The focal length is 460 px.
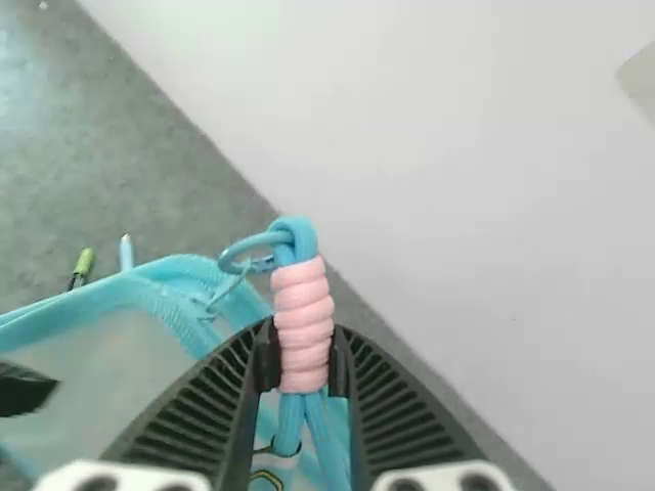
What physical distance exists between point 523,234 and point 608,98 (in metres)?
0.158

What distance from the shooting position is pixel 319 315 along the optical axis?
0.425 feet

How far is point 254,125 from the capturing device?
0.577 meters

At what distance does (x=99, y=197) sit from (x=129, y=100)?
6.26 inches

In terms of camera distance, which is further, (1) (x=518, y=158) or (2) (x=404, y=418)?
(1) (x=518, y=158)

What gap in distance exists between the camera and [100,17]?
0.611m

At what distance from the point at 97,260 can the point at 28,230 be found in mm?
62

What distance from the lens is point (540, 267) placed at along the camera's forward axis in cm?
51.4

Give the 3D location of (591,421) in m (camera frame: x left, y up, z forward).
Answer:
(-0.319, -0.221, 0.581)

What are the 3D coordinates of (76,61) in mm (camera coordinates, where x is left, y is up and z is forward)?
(314, 222, 557)

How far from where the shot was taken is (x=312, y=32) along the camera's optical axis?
48.3cm

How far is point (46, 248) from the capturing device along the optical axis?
1.326 feet

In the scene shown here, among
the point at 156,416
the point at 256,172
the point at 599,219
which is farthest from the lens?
the point at 256,172

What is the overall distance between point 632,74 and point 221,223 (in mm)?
412

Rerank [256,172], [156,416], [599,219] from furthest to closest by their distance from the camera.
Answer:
1. [256,172]
2. [599,219]
3. [156,416]

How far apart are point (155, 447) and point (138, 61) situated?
65.1 centimetres

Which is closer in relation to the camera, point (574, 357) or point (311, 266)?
point (311, 266)

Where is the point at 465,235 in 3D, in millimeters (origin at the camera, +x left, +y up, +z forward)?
(-148, 12, 530)

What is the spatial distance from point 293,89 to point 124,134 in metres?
0.197

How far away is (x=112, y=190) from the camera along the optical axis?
47.0 centimetres

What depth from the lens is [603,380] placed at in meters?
0.546

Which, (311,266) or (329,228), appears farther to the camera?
(329,228)

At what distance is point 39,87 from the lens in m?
0.504
